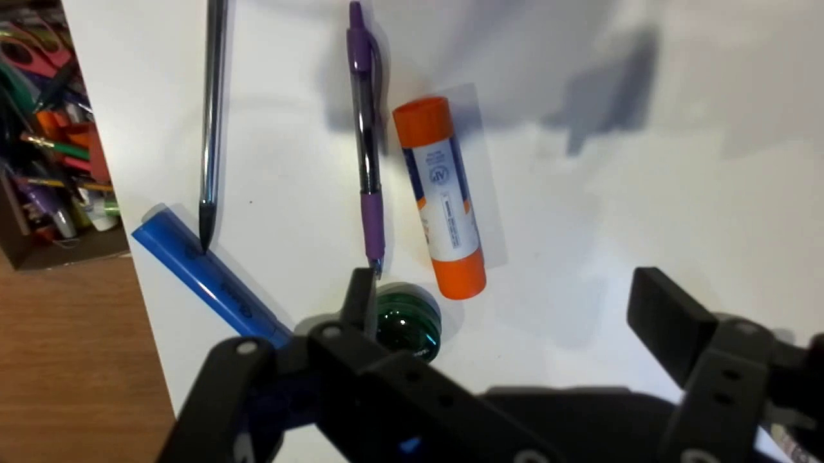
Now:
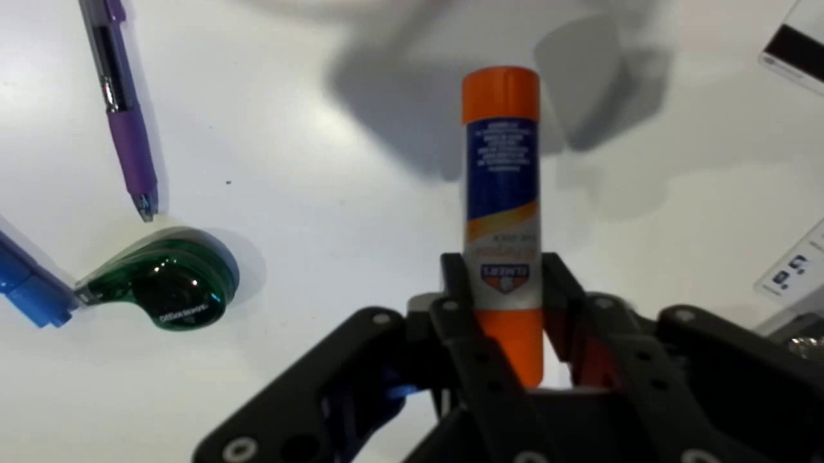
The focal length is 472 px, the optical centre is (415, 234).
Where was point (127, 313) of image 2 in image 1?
hidden
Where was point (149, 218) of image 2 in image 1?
[378, 277]
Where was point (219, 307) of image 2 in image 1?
[434, 349]
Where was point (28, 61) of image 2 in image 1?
[298, 158]
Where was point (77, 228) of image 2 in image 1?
[313, 288]
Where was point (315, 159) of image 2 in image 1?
[515, 221]
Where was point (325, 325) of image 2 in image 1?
[507, 361]
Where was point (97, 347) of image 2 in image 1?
hidden
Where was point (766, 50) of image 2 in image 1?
out of view
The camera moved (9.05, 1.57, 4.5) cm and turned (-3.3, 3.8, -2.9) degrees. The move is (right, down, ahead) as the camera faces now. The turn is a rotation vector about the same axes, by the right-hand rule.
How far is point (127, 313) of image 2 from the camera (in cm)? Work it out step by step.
Match in image 1: hidden, so can't triangulate
Estimated depth ~ 26.9 cm
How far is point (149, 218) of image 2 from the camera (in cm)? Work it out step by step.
Match in image 1: (378, 277)
Lens distortion: small
Without the rotation = (378, 277) rotated by (3.3, -3.8, 2.9) degrees = (345, 247)
Shift in x = 345 - 149 = 196 px
Pixels from centre = 345 - 415 = -70 px
Depth = (focal length * move right - pixels from centre * move ahead) / shift = (472 * 9.05 - (-70) * 4.5) / 196 = (4271.6 - (-315)) / 196 = 4586.6 / 196 = 23.4 cm
